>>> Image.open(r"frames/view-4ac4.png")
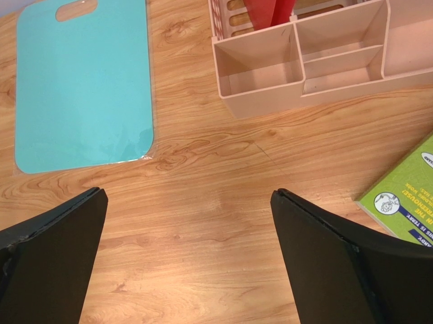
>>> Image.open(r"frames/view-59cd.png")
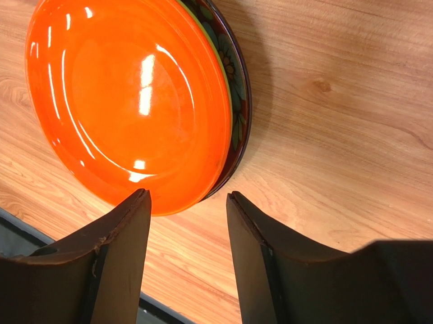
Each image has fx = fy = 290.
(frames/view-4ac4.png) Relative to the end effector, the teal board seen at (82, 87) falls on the left.
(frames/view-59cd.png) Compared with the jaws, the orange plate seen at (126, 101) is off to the left.
